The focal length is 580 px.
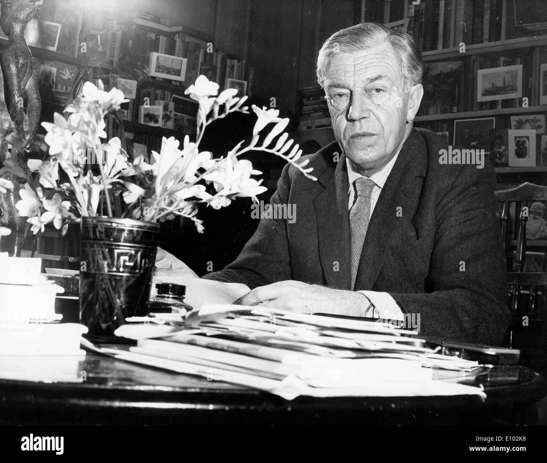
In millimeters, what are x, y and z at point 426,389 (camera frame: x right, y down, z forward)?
(135, 140, 518)

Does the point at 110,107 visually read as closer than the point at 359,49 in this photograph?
Yes

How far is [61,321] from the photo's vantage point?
84cm

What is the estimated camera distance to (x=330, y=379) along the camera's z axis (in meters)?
0.49

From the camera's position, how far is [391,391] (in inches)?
20.0

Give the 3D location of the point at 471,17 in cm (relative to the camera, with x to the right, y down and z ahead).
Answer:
(91, -99, 270)

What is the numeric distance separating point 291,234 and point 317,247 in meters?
0.09

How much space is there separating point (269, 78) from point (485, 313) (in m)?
2.52

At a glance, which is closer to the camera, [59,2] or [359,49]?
[359,49]

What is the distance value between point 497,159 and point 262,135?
129cm

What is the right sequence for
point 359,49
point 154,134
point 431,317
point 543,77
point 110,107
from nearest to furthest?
point 110,107 → point 431,317 → point 359,49 → point 543,77 → point 154,134

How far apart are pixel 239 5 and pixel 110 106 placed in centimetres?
292

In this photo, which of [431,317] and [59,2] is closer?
[431,317]

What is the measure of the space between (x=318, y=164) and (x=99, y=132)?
104 cm

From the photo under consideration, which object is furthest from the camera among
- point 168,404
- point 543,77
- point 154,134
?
point 154,134

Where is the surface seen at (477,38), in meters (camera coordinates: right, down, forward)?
(0.93, -0.87, 2.65)

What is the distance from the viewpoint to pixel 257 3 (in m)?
3.42

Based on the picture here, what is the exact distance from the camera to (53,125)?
734mm

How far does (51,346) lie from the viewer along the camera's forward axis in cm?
62

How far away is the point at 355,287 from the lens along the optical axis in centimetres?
143

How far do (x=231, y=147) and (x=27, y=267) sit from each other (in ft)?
8.89

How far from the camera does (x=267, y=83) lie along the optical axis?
3400 millimetres

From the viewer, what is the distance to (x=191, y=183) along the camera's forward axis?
77cm
